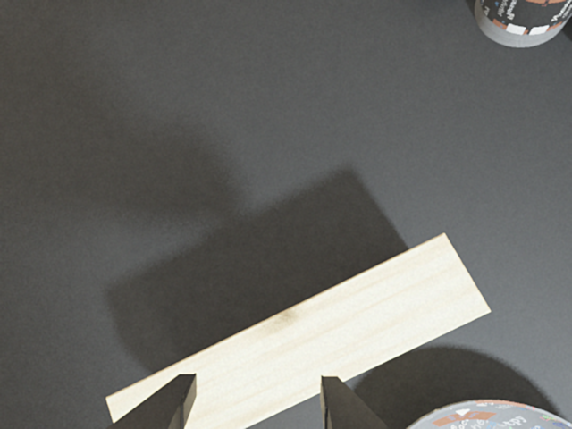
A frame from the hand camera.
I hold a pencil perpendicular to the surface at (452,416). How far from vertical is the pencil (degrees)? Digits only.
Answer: 58
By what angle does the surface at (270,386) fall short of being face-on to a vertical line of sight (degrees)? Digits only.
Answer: 0
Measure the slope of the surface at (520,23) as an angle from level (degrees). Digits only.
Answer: 90
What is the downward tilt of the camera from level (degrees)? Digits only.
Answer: 73
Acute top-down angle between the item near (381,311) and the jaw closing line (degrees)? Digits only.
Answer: 26
